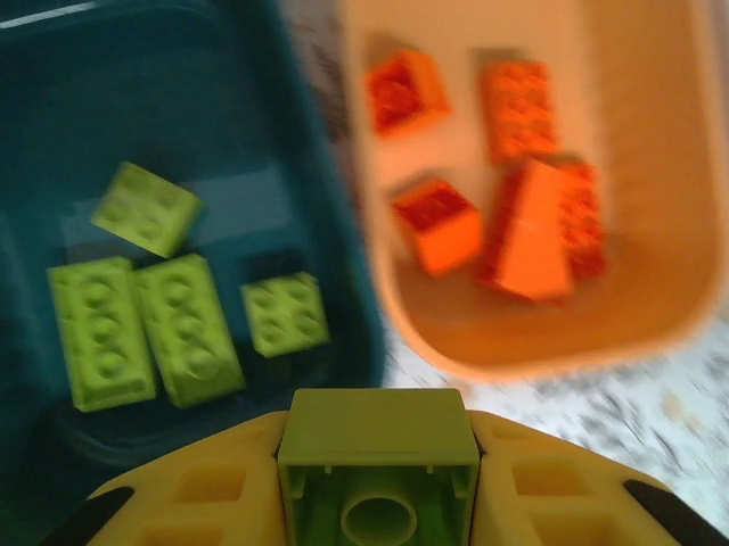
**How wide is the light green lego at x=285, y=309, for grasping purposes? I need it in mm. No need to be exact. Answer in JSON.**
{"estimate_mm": 34}

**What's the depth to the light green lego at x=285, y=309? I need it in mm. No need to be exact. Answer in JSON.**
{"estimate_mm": 206}

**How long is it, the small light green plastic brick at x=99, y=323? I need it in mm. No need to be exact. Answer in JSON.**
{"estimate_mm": 65}

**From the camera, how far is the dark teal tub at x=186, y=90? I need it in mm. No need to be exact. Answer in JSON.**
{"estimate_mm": 219}

